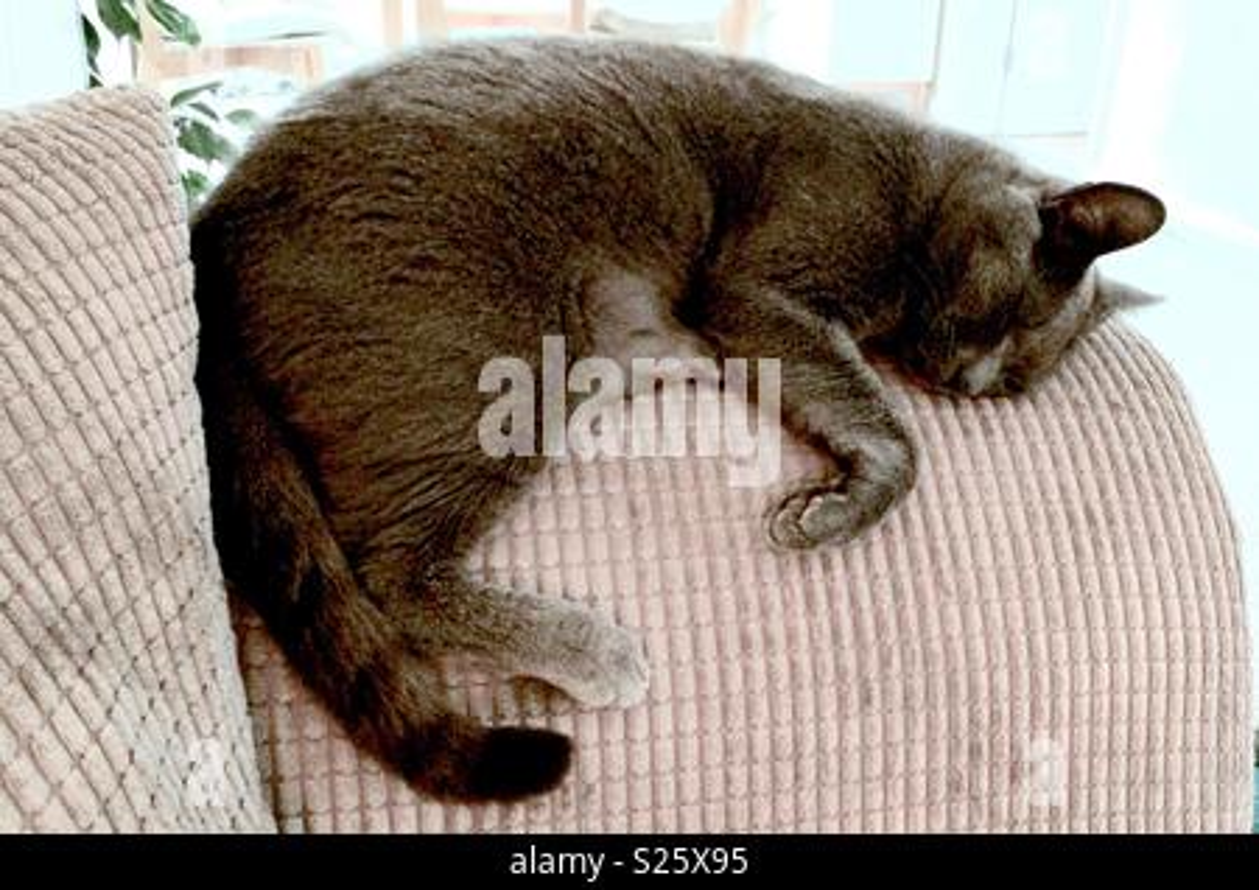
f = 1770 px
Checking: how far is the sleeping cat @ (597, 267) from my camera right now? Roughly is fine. It's about 0.80 m away.
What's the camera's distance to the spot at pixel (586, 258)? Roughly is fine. I'd estimate 0.79 m.
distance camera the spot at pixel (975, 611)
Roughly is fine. Its depth is about 0.75 m.
